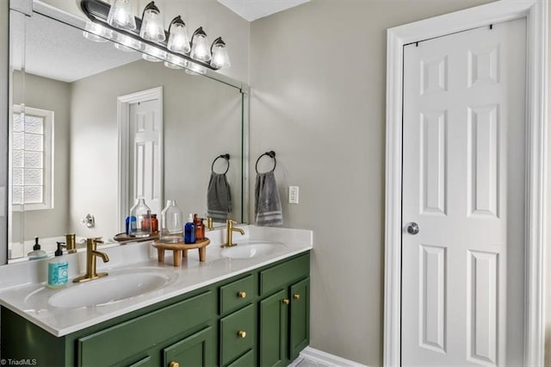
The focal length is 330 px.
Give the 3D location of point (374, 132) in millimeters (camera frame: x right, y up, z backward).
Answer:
(609, 317, -2053)

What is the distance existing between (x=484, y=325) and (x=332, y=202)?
3.45 ft

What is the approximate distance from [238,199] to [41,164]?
1312mm

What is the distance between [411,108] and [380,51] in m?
0.41

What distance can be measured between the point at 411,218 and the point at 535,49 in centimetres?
102

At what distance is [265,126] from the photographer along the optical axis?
2.49 meters

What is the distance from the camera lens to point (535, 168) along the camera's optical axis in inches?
62.5

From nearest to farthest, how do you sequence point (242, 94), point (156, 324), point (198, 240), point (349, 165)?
point (156, 324) → point (198, 240) → point (349, 165) → point (242, 94)

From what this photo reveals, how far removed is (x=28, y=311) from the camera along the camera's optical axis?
110 centimetres

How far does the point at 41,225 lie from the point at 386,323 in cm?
188

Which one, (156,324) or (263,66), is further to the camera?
(263,66)

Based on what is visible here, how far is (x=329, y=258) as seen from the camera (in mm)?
2217

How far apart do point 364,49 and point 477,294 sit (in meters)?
1.56

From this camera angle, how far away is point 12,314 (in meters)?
1.21

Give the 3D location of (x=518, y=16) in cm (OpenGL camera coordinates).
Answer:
(122, 84, -167)

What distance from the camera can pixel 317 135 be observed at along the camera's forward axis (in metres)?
2.26

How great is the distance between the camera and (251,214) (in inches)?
101

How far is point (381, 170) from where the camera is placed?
2023mm

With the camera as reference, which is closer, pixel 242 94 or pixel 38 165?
pixel 38 165

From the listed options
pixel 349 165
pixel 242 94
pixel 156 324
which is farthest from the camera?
pixel 242 94

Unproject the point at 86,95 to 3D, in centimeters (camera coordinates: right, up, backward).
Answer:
(-91, 43, -160)

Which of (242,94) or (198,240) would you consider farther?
(242,94)

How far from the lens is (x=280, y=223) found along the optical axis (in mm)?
2336
